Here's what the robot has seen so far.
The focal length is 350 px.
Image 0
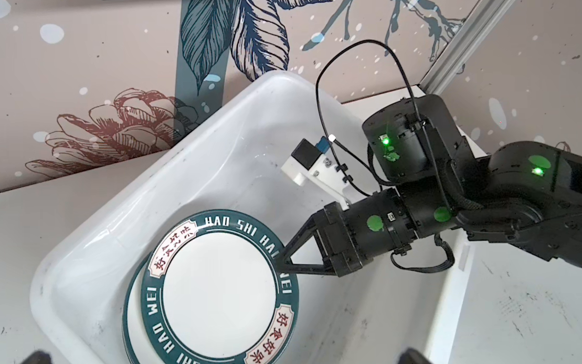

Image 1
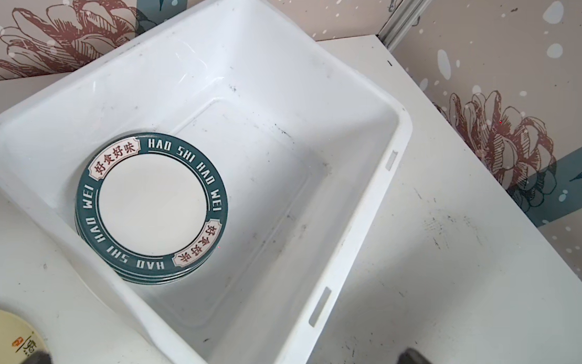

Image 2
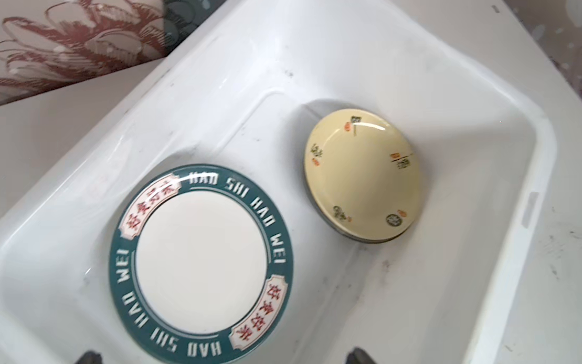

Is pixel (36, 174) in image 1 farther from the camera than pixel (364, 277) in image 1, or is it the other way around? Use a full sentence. When pixel (36, 174) in image 1 and pixel (364, 277) in image 1 are compared by camera distance, the farther is pixel (364, 277) in image 1.
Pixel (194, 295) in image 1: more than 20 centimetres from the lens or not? yes
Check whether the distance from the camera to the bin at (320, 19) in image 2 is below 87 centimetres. yes
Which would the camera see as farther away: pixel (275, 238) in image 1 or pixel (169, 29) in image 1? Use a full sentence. In terms of distance to the camera, between pixel (275, 238) in image 1 and pixel (169, 29) in image 1 the larger belongs to pixel (275, 238) in image 1.
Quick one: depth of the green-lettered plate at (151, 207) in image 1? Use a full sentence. The distance between the camera and the green-lettered plate at (151, 207) in image 1 comes out to 41.7 centimetres.
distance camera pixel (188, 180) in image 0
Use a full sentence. The distance between the camera and pixel (188, 180) in image 0 comes out to 42.6 centimetres.
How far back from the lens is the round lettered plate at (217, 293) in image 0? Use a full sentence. Seen from the camera, the round lettered plate at (217, 293) in image 0 lies at a depth of 41.7 centimetres.
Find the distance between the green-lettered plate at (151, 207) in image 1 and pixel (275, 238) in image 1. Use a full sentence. The green-lettered plate at (151, 207) in image 1 and pixel (275, 238) in image 1 are 17.5 centimetres apart.
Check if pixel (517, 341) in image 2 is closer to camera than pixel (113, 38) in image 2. no
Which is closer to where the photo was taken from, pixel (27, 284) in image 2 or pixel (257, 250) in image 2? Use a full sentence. Out of pixel (27, 284) in image 2 and pixel (257, 250) in image 2, closest to the camera is pixel (27, 284) in image 2.
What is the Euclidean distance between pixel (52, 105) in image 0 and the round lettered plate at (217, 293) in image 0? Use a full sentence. The round lettered plate at (217, 293) in image 0 lies at a distance from pixel (52, 105) in image 0 of about 29.9 centimetres.
